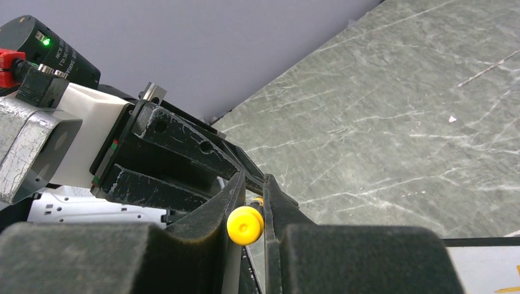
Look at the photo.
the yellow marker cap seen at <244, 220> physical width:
1.2 cm
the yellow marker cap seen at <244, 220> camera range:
8.3 cm
